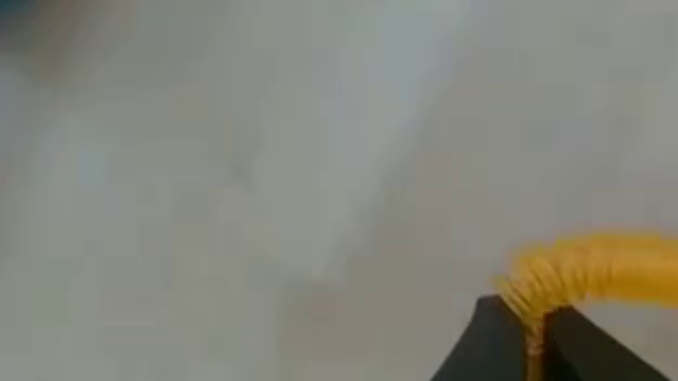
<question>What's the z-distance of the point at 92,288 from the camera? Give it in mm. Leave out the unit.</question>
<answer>198</answer>
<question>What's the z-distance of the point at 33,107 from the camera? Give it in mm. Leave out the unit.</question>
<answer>206</answer>
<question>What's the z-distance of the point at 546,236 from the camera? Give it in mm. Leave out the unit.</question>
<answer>158</answer>
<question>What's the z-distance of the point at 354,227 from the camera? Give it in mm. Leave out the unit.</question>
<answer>174</answer>
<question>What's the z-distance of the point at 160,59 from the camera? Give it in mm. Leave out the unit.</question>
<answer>194</answer>
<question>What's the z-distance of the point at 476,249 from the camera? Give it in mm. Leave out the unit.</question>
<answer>164</answer>
